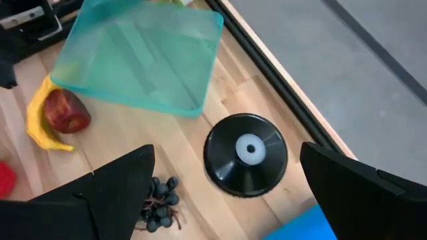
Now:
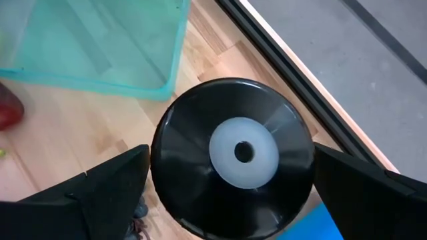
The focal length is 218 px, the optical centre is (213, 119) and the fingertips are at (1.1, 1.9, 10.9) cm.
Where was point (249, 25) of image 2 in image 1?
[264, 64]
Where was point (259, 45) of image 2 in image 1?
[271, 79]
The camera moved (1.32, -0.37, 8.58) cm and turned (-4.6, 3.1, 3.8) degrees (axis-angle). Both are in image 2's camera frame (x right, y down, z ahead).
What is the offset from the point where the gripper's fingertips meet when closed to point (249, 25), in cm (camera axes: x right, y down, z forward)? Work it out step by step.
In image 1: (264, 64)
Lens distortion: small
Corrected for the turn = (264, 64) rotated by (4.6, -3.1, -3.8) degrees = (248, 43)
Parallax in y = 43 - 25 = 18 px
Pixels from centre = 43 - 119 = -76 px
Depth = (focal length × move down - pixels from centre × move ahead) / parallax = (218 × (-0.37) - (-76) × 8.58) / 18 = (-80.66 - (-652.08)) / 18 = 571.42 / 18 = 31.7 cm
Right of the camera = (x - centre x) × depth / focal length = (249 - 213) × 31.7 / 218 = 5.2 cm
Down from the camera = (y - centre y) × depth / focal length = (25 - 119) × 31.7 / 218 = -13.7 cm
From the fingertips = (right, down, depth) - fingertips = (5.2, -13.7, 31.7) - (1.1, 1.9, 10.9) = (4.1, -15.6, 20.8) cm
Would the fingertips close on that exact spot? no
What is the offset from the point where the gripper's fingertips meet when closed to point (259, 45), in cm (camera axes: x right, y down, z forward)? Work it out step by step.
In image 1: (271, 79)
Lens distortion: small, but the parallax is too slight for a reliable depth
Estimated depth ≈ 31.5 cm
Right of the camera ≈ 6.8 cm
Down from the camera ≈ -10.8 cm
From the fingertips = (right, down, depth) - fingertips = (6.8, -10.8, 31.5) - (1.1, 1.9, 10.9) = (5.7, -12.7, 20.6) cm
Would the fingertips close on that exact spot? no
